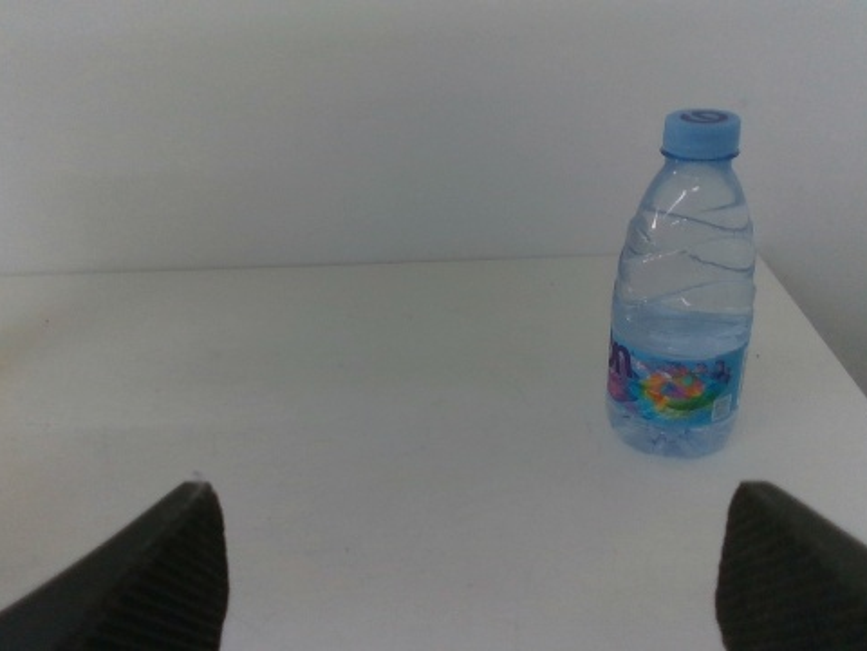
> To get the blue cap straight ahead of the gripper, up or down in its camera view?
That's a move up.
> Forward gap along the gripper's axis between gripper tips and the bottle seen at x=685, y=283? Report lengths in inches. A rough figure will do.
That'd be 10 in.
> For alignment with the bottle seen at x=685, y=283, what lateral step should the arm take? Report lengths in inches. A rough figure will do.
Should be 4 in to the right.
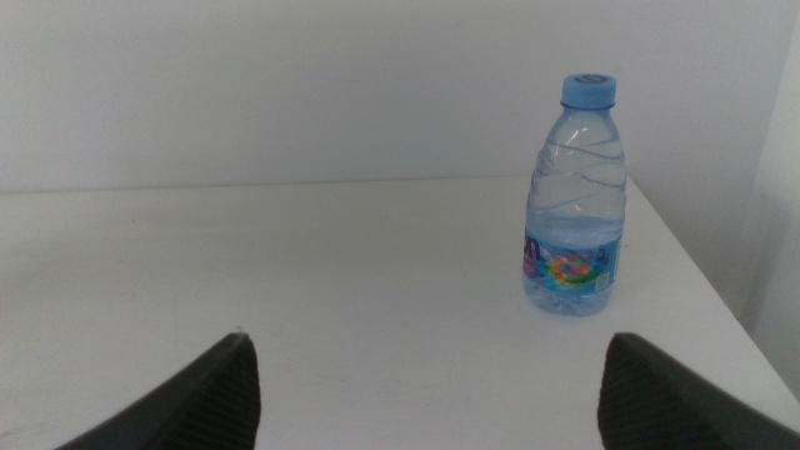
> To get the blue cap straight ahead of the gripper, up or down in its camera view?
That's a move up.
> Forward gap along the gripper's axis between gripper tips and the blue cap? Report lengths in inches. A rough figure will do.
That'd be 9 in.
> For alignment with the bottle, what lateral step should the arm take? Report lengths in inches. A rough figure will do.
Should be 4 in to the right.
